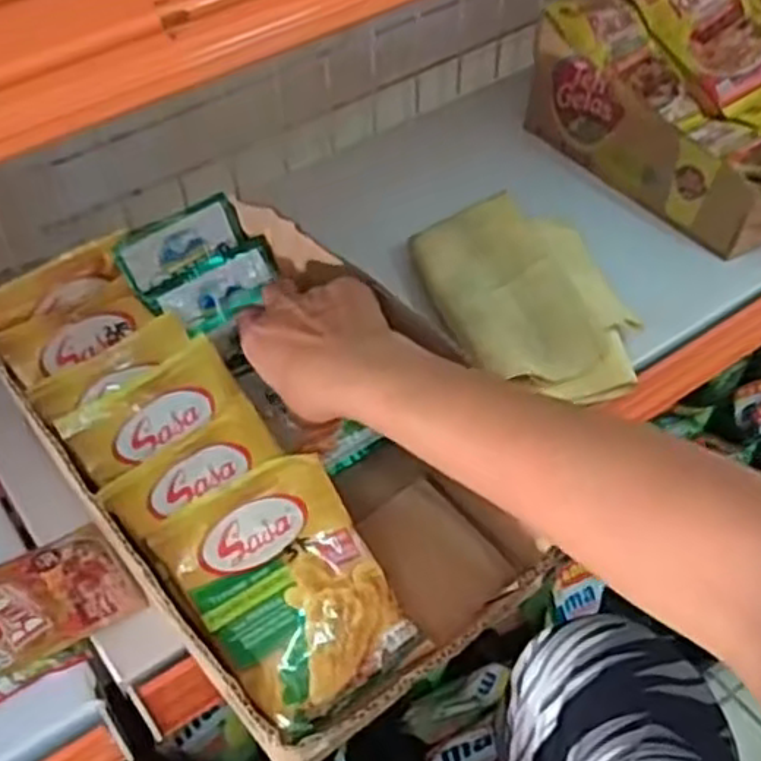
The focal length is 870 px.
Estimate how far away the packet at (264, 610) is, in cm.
45.0
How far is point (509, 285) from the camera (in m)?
0.60
